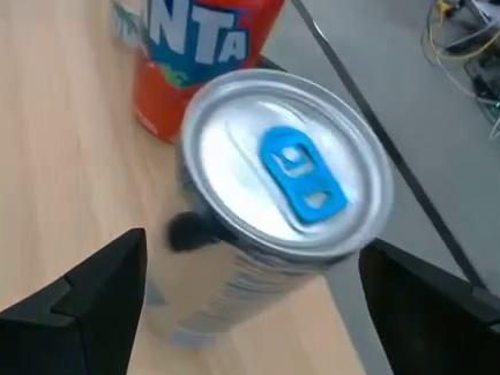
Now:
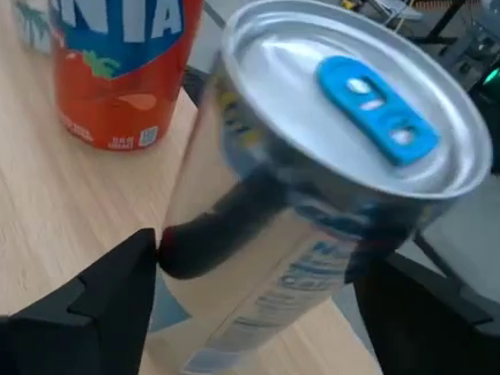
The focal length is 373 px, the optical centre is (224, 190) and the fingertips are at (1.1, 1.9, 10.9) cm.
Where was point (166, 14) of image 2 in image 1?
[233, 44]
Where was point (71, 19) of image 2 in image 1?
[156, 37]
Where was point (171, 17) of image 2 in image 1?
[237, 47]
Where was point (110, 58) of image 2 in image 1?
[182, 72]
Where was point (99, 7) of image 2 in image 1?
[180, 34]
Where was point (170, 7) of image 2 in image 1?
[237, 40]
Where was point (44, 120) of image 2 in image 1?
[118, 107]
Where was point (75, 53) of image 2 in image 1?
[155, 64]
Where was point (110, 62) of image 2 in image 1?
[181, 75]
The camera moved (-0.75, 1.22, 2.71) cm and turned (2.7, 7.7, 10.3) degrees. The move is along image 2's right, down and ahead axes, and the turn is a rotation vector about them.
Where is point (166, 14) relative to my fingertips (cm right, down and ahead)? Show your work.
In image 1: (233, 44)
Lens distortion: small
Without the rotation = (233, 44) rotated by (-2.7, -7.7, -10.3) degrees = (159, 68)
Disparity in y = 68 − 14 = 54 px
Pixels from centre = 68 − 190 = -122 px
Depth = (focal length × move down − pixels from centre × move ahead) / disparity = (373 × 1.22 − (-122) × 2.71) / 54 = (455.06 − (-330.62)) / 54 = 785.68 / 54 = 14.5 cm
Right of the camera = (x − centre x) × depth / focal length = (166 − 224) × 14.5 / 373 = -2.3 cm
Down from the camera = (y − centre y) × depth / focal length = (14 − 190) × 14.5 / 373 = -6.8 cm
From the fingertips = (right, down, depth) − fingertips = (-2.3, -6.8, 14.5) − (1.1, 1.9, 10.9) = (-3.4, -8.7, 3.6) cm
Between the fingers? no
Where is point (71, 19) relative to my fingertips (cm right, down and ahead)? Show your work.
In image 1: (156, 37)
Lens distortion: small
Without the rotation = (156, 37) rotated by (-2.7, -7.7, -10.3) degrees = (79, 71)
Disparity in y = 71 − 19 = 52 px
Pixels from centre = 71 − 190 = -119 px
Depth = (focal length × move down − pixels from centre × move ahead) / disparity = (373 × 1.22 − (-119) × 2.71) / 52 = (455.06 − (-322.49)) / 52 = 777.55 / 52 = 15.0 cm
Right of the camera ≈ -6.2 cm
Down from the camera ≈ -7.0 cm
From the fingertips = (right, down, depth) − fingertips = (-6.2, -7.0, 15.0) − (1.1, 1.9, 10.9) = (-7.3, -8.9, 4.1) cm
Between the fingers? no
